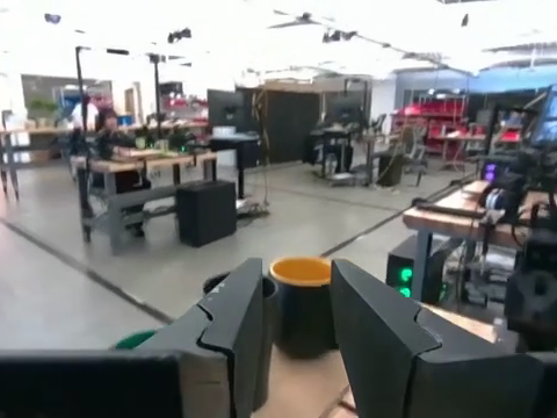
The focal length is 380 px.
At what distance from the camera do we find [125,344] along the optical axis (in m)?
0.33

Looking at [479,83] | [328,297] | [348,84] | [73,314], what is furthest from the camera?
[348,84]

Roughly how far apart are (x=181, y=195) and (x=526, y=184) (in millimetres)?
3062

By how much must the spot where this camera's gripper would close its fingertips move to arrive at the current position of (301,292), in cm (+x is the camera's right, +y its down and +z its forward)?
(1.9, 7.8, 33.3)

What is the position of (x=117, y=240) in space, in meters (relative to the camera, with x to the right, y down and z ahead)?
(-1.610, 0.319, 3.701)

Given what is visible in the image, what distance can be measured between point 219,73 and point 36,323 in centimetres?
457.8

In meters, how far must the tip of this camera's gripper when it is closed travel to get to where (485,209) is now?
1.95

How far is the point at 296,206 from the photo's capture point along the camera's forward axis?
5.59 metres

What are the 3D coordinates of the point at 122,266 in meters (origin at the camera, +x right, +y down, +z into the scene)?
(-1.415, 0.520, 3.348)

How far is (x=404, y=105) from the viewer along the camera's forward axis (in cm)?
623.9

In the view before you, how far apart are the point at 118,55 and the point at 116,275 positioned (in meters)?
3.66

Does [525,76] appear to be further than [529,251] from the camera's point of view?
Yes

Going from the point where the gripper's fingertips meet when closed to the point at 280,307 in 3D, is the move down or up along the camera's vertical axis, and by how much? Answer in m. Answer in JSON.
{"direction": "down", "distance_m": 0.099}

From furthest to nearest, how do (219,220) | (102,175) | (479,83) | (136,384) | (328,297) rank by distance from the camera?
(479,83) → (219,220) → (102,175) → (328,297) → (136,384)

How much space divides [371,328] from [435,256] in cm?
221.5

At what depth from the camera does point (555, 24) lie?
452.7 cm

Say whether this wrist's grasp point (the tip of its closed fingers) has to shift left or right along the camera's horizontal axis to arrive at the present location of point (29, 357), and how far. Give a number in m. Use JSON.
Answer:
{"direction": "left", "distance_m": 0.030}

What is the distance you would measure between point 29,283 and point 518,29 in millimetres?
6062

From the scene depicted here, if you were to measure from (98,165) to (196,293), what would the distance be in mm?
1487

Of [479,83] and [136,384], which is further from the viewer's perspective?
[479,83]

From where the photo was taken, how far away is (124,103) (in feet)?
18.07

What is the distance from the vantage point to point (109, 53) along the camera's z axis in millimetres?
5246

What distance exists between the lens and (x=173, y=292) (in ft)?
9.62

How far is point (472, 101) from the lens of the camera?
5694 millimetres

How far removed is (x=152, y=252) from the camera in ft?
12.18

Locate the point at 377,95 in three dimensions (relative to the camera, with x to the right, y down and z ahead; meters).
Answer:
(1.657, -1.898, 6.358)

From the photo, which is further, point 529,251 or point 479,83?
point 479,83
